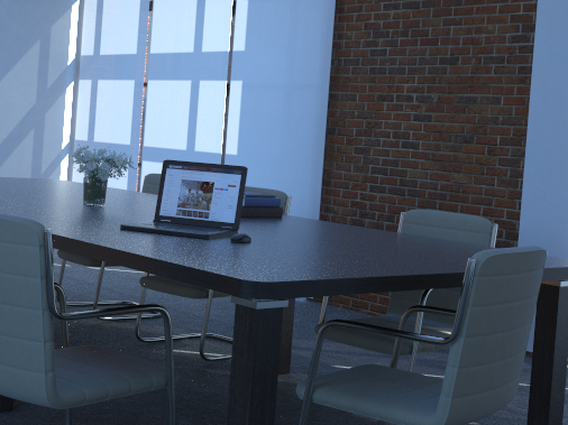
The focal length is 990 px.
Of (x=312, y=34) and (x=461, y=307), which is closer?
(x=461, y=307)

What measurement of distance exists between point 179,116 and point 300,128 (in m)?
1.64

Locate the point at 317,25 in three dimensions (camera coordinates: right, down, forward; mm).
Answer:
(254, -1438, 7567)

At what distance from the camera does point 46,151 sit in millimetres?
10237

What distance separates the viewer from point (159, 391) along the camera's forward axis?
15.4 feet

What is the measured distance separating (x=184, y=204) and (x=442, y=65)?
3129 millimetres

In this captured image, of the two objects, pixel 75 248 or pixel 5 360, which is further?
pixel 75 248

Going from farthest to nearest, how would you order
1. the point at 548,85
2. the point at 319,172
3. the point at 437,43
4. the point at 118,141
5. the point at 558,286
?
the point at 118,141, the point at 319,172, the point at 437,43, the point at 548,85, the point at 558,286

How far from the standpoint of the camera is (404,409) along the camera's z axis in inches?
124

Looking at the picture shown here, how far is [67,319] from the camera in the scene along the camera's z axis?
3000mm

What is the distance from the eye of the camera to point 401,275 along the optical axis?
3.14m

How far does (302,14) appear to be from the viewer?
25.2ft

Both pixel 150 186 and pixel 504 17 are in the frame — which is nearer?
pixel 504 17

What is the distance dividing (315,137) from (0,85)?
12.6 ft

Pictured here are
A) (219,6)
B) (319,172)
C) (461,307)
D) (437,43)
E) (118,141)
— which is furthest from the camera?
(118,141)

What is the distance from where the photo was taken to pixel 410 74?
6946 mm

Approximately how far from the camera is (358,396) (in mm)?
3259

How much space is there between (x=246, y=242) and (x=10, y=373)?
3.50ft

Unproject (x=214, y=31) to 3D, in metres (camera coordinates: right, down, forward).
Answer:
(-0.59, -1.56, 8.54)

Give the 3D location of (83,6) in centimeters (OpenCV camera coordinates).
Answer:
(-208, -215, 1033)

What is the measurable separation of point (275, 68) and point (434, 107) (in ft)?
5.43

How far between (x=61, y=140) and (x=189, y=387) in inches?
238

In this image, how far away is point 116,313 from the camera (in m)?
3.15
